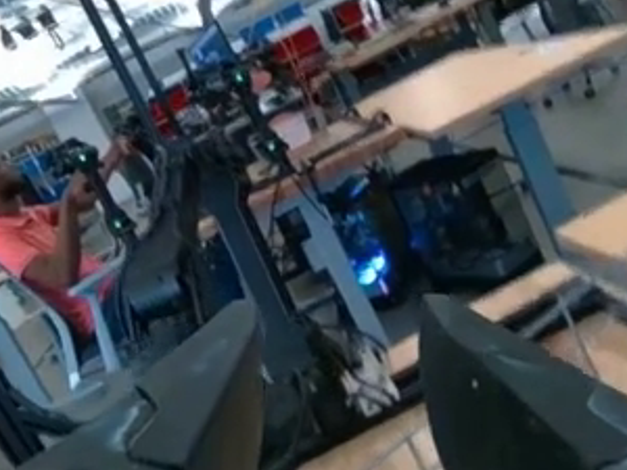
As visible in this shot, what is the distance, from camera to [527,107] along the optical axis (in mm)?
2493

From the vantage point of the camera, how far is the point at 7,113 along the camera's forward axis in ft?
17.209

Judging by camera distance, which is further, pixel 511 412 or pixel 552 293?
pixel 552 293

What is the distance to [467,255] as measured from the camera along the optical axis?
297.9 centimetres

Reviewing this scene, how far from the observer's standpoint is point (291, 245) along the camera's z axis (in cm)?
274.3

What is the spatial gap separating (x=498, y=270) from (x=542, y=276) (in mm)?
1809

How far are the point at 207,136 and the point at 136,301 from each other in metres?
0.240

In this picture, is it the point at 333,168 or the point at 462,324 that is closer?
the point at 462,324

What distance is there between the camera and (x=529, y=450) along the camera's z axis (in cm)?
7.5

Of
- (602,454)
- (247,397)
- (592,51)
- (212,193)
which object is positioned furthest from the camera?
(592,51)

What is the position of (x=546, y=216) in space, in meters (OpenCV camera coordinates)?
(0.854, -0.071, 2.554)

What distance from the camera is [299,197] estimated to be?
2.386 meters

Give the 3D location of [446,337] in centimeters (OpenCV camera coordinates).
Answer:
(1.8, 1.4, 9.7)

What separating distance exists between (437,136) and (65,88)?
3.979m

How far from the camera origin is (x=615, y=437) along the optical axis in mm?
64

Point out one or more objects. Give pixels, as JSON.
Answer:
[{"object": "seated person", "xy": [21, 226]}]

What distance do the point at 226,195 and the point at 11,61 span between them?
16.793 feet

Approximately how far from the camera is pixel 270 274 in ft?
2.678
